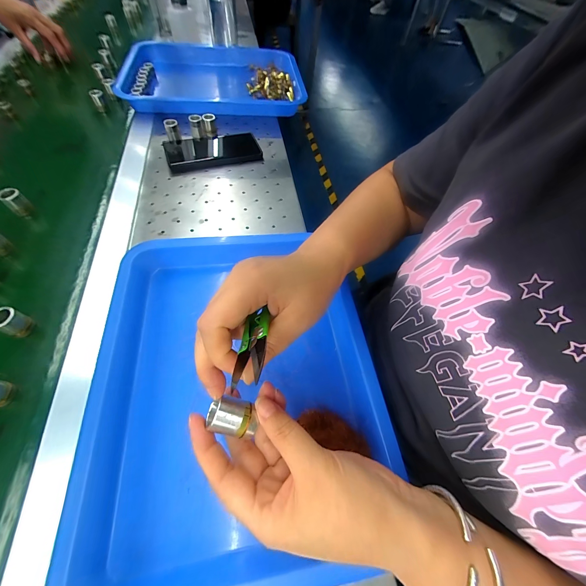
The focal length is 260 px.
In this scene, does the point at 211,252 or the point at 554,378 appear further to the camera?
the point at 211,252

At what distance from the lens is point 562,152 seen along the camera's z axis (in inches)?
5.96

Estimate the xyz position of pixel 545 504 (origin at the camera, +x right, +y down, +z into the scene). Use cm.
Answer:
(13.9, 11.7, 14.4)

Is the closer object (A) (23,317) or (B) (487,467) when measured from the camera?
(B) (487,467)

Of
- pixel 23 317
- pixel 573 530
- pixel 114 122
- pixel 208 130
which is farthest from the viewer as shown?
pixel 114 122

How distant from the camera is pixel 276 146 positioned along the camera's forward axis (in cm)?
49.5

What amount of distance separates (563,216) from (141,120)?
0.686m

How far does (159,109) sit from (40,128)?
26.3 centimetres

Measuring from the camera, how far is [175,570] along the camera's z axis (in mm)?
190

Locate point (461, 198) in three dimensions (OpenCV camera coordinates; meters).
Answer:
(0.130, -0.073, 0.202)

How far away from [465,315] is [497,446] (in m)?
0.086

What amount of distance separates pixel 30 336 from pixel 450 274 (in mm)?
424

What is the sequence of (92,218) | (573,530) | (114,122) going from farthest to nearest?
(114,122) > (92,218) > (573,530)

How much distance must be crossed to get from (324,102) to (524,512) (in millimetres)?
2560

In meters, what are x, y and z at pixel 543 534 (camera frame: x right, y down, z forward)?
(0.141, 0.136, 0.147)

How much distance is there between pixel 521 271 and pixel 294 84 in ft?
2.125

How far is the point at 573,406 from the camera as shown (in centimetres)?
14.4

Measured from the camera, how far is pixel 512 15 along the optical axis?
176.7 centimetres

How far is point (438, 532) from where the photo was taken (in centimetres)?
14.5

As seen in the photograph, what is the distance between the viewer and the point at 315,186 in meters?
1.494

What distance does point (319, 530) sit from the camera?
0.135 meters

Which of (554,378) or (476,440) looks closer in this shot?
(554,378)

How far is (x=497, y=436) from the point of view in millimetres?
166
